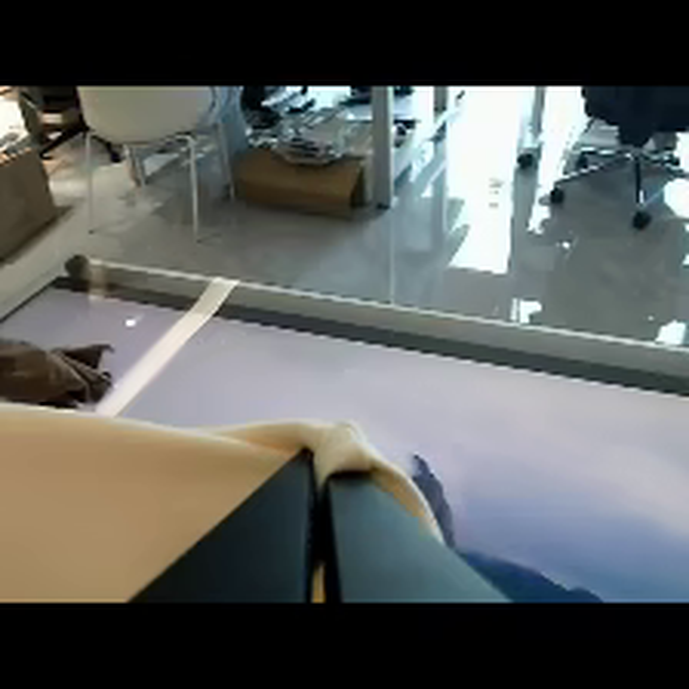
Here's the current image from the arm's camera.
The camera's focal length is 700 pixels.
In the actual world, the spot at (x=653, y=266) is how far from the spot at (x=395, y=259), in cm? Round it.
108 centimetres
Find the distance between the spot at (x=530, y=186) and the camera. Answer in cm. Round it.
364 centimetres
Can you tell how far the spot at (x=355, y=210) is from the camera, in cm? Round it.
358 centimetres
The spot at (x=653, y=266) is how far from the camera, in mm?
2993 millimetres
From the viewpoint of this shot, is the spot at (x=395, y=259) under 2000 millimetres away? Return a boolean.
false
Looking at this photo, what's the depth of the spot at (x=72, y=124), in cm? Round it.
409 centimetres
